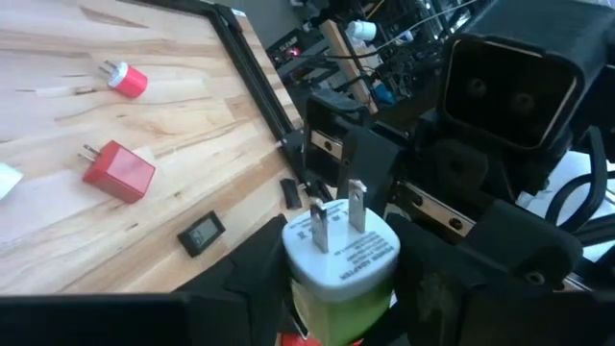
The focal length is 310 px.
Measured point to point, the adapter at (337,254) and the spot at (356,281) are 0.009 meters apart.
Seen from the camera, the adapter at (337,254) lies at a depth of 0.085 meters.
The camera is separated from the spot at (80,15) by 0.395 meters.
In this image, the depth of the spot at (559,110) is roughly 0.107 meters.
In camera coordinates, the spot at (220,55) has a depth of 0.651 meters.
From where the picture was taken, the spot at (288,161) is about 0.709 meters away.
